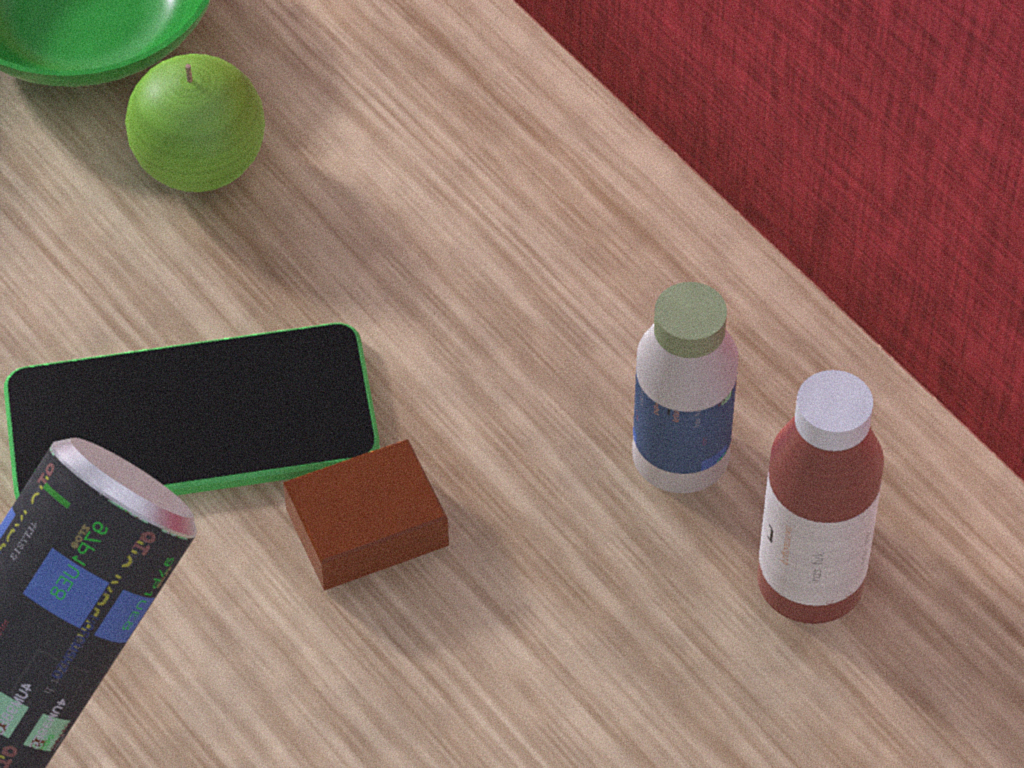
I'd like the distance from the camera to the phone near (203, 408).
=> 1.41 metres
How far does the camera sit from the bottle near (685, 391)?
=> 1.33 metres
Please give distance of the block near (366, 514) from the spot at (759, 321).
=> 0.21 metres
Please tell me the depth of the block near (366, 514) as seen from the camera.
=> 1.35 metres
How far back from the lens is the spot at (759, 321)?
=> 1.44 metres
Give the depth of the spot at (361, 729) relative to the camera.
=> 1.32 metres
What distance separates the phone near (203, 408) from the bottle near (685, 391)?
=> 0.22 metres
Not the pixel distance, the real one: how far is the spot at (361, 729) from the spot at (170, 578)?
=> 0.11 metres
